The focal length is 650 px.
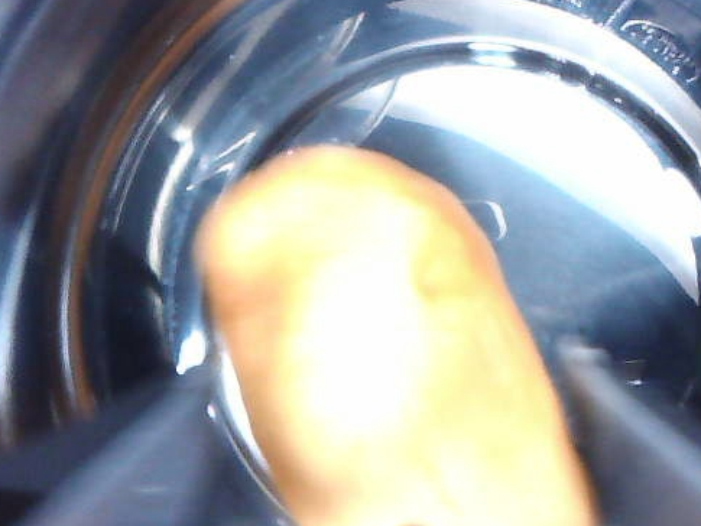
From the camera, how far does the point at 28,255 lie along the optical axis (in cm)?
14.5

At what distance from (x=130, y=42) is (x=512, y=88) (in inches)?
3.63

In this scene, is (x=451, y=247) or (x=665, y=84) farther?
(x=665, y=84)

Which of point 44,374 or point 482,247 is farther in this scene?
point 44,374

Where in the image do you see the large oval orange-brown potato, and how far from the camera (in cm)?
(388,398), 10.9 cm

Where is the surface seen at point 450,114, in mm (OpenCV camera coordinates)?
(26, -39, 169)

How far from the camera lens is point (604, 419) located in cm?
10.9

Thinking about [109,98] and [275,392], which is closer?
[275,392]

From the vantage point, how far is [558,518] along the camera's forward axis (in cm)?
10.7

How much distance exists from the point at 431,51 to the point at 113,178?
0.270 feet

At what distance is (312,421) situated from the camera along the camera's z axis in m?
0.11

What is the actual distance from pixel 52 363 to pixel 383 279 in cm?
8.2

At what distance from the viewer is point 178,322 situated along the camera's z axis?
0.17 meters

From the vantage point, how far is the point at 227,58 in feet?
0.50

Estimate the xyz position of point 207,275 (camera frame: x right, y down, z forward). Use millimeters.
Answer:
(-26, 2, 124)

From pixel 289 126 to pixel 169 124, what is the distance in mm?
29

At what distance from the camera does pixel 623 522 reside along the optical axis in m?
0.10

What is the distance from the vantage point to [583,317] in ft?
0.56
